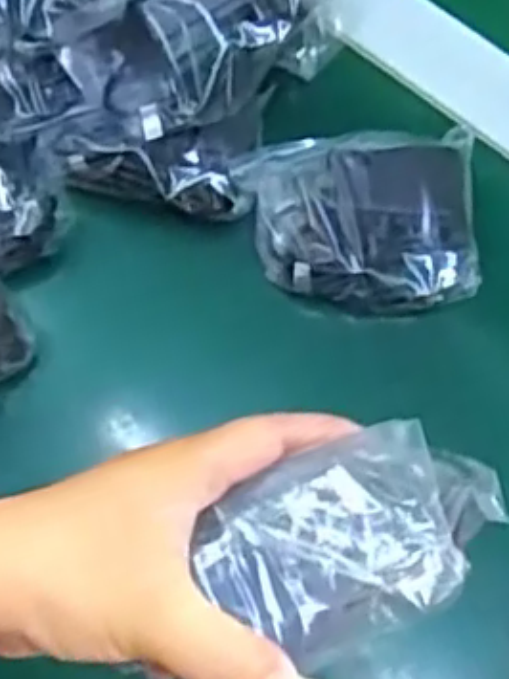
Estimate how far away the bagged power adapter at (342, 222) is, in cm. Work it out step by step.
Edges: (234, 182), (473, 182)
Real size: about 12.2 cm
Apparent size = 473 - 234 = 239 px
Focal length: about 1080 px
Distance from the camera = focal length * real size / apparent size = 1080 * 12.2 / 239 = 55.1 cm
